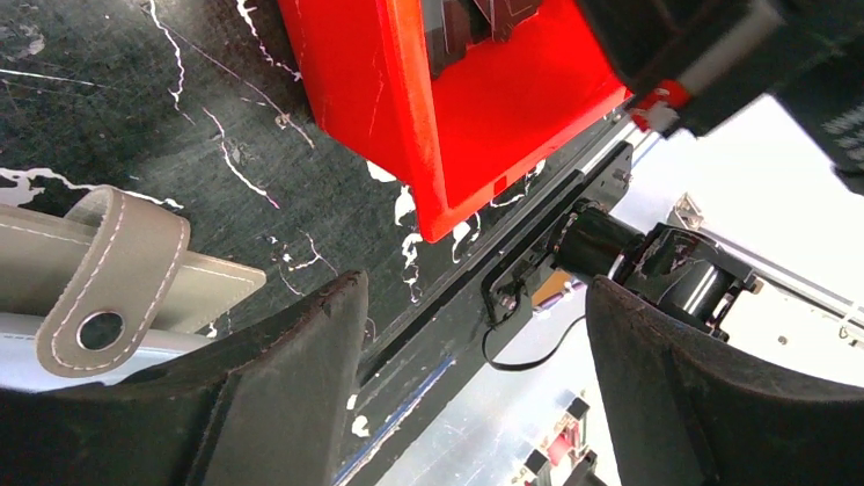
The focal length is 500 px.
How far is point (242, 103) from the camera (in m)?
0.179
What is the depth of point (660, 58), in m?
0.141
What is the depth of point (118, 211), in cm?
11.6
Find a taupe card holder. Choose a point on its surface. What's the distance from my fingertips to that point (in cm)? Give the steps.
Where the fingertips would meet: at (474, 282), depth ~ 14.9 cm
Taupe card holder: at (103, 273), depth ~ 11.1 cm
Ahead = object depth - fingertip depth = 11.1 - 14.9 = -3.8 cm
Right of the fingertips ~ -8.3 cm
Down from the fingertips ~ -0.6 cm
Straight-line distance = sqrt(ahead**2 + right**2 + down**2) = sqrt((-3.8)**2 + (-8.3)**2 + (-0.6)**2) = 9.1 cm
